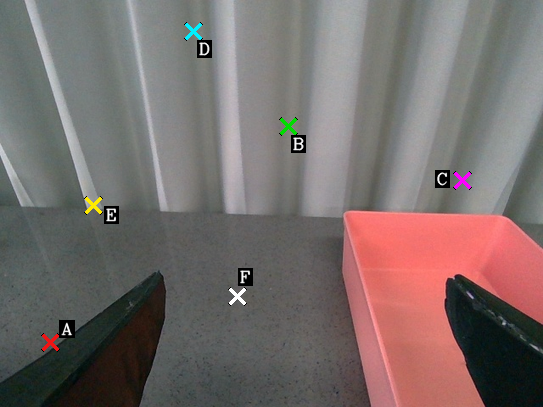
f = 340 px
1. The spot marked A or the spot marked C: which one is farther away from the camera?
The spot marked C, I'd say.
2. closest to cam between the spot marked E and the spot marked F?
The spot marked F sits closer.
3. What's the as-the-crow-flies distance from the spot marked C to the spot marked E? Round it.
About 77 cm.
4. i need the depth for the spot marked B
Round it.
It's roughly 65 cm from the lens.
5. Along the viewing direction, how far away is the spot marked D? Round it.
Depth: 57 cm.
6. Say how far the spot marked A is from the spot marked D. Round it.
Straight line: 51 cm.
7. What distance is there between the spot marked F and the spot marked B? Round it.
They're about 33 cm apart.
